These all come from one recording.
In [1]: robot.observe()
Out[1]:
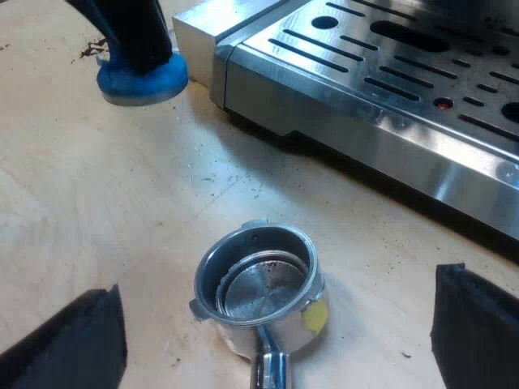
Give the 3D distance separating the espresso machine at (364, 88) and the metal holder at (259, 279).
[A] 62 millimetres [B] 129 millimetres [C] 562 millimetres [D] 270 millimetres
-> B
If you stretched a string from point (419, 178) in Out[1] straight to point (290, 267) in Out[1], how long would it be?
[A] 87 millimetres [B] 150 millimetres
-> A
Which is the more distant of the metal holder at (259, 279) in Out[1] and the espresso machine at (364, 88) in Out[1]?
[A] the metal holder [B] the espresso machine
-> B
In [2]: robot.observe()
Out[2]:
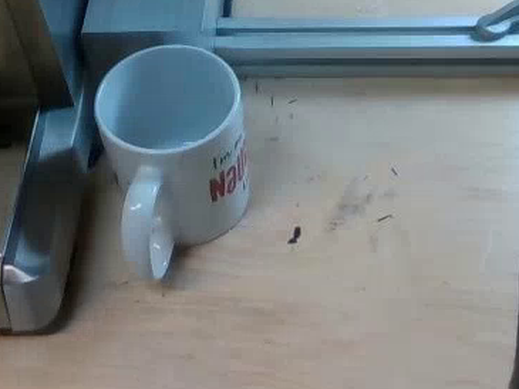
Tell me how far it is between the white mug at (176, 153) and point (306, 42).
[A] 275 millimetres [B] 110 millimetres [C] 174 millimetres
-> C
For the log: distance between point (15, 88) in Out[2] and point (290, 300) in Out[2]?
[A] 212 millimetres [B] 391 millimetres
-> A
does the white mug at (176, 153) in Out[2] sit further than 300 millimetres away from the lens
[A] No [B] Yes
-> B
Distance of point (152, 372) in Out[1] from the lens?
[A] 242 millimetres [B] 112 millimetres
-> A
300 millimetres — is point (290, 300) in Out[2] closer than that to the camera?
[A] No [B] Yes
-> A
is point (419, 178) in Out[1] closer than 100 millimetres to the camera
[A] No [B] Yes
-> A
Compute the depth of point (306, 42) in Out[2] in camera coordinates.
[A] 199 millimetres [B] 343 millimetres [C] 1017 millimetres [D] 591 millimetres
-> D
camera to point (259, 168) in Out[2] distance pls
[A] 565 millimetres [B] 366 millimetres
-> A
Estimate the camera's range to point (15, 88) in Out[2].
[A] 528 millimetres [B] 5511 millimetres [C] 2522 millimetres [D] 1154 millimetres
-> A
